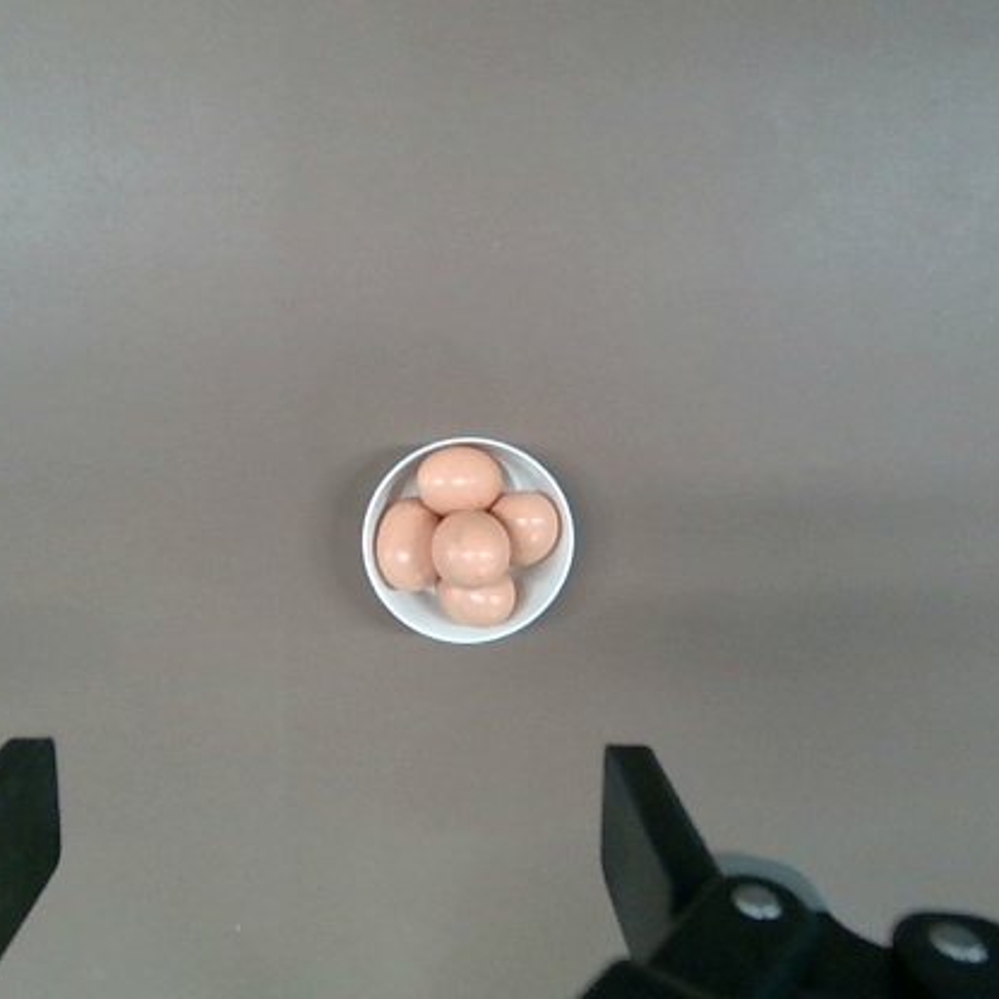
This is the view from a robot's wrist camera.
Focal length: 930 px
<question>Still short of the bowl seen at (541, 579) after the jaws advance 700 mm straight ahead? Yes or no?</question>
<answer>no</answer>
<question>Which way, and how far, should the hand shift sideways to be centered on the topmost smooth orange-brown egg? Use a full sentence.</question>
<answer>Centering the tool tip on the topmost smooth orange-brown egg calls for a sideways translation of 45 mm to the right.</answer>
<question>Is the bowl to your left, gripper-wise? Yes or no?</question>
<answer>no</answer>
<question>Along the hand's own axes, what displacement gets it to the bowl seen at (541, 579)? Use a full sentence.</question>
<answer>Move 95 mm to the right, 70 mm down and 362 mm forward.</answer>
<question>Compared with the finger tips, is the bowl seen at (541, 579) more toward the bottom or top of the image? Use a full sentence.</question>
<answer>The bowl seen at (541, 579) is nearer the top of the image than the finger tips.</answer>
